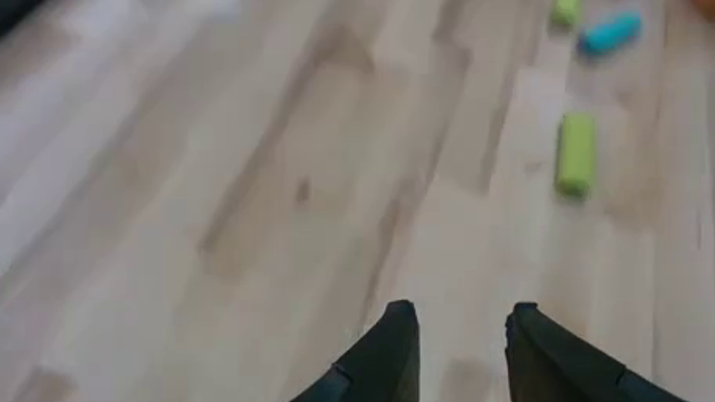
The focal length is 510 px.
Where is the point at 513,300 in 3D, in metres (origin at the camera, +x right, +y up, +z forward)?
(0.104, -0.067, 0.326)

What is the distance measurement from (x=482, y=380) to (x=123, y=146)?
0.302 m

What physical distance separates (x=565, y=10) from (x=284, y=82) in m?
0.282

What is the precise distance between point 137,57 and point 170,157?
0.114 m

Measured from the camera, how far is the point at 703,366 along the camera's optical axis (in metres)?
0.299

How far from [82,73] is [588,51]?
1.445ft

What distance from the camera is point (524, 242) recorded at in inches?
13.88

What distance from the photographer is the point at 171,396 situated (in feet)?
0.956

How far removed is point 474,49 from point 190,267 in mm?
312

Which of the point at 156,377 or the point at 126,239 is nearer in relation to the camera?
the point at 156,377

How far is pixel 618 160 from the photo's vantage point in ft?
1.309

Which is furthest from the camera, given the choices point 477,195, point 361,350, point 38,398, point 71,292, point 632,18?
point 632,18

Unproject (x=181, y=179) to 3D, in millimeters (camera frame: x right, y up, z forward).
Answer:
(-123, 14, 377)

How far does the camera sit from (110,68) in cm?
43.9

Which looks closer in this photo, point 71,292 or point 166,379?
point 166,379

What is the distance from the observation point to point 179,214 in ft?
1.184

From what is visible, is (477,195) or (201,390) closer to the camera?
(201,390)

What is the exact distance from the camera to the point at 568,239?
0.355 metres

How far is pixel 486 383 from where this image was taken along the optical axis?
29.5cm

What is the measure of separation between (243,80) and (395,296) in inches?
8.87

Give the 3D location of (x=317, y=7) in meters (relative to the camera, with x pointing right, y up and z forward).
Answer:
(-0.035, 0.180, 0.495)

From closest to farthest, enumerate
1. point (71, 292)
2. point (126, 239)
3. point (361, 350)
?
point (361, 350) < point (71, 292) < point (126, 239)

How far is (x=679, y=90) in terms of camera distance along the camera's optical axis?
451 millimetres
